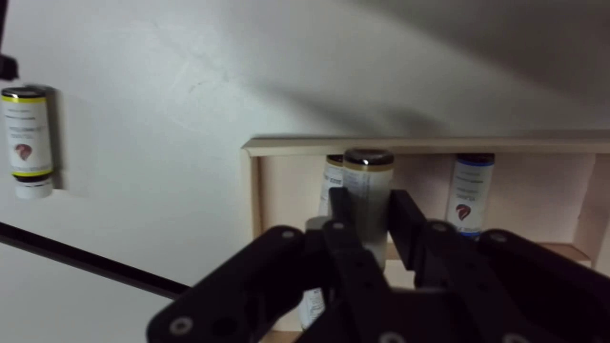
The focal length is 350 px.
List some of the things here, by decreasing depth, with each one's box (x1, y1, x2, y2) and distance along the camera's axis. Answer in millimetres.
wooden box: [242, 138, 610, 287]; 258 mm
white bottle with yellow stripes: [1, 87, 53, 199]; 239 mm

